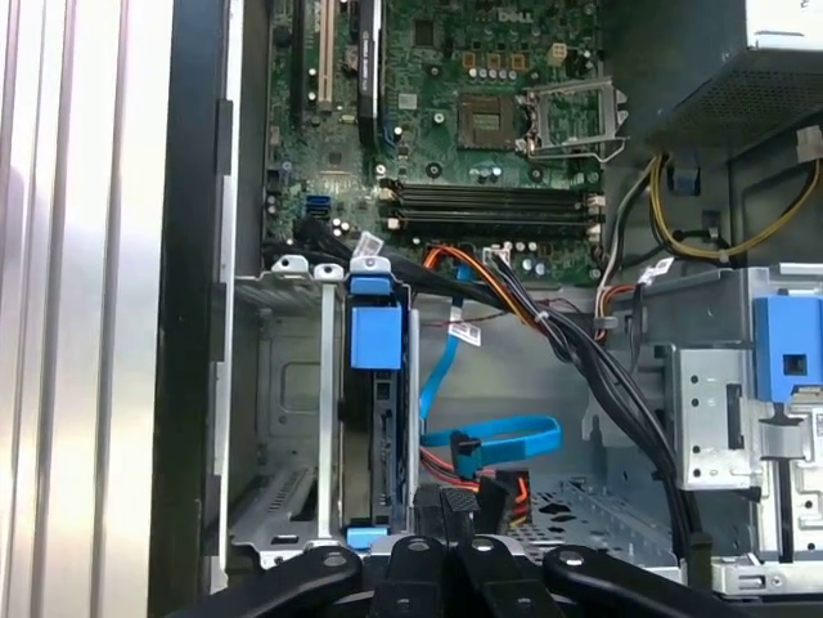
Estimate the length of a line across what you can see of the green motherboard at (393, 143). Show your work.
Physical span ≈ 22.1 cm
Edges: (268, 143), (581, 143)
Span in pixels = 581 - 268 = 313 px
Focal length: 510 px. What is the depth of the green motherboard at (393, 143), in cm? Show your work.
Depth = focal length × physical span / span in pixels = 510 × 22.1 / 313 = 36.0 cm
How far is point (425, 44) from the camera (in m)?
0.37
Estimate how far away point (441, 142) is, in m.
0.37
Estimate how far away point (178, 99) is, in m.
0.20
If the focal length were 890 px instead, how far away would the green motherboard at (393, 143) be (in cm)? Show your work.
Depth = focal length × physical span / span in pixels = 890 × 22.1 / 313 = 62.8 cm
